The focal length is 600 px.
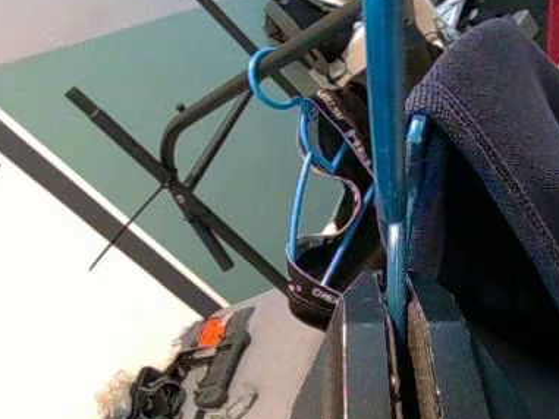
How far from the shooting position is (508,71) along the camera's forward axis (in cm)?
13.1

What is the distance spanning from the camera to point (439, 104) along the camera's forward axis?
0.114 meters

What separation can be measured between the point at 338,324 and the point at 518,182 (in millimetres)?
51

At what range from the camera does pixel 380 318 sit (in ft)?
0.284

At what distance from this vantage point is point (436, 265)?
120mm

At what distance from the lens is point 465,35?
13.7cm

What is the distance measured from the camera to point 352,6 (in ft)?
1.496

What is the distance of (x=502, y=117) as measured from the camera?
0.119 metres

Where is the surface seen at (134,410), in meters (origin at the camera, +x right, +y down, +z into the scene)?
(-0.330, 0.465, 1.415)

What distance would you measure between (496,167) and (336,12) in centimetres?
38.5

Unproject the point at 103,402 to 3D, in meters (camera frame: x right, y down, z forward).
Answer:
(-0.425, 0.471, 1.509)

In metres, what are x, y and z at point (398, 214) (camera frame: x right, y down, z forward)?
(0.019, 0.001, 0.095)

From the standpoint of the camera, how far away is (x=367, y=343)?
0.268 ft

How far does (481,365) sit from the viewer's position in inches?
3.05
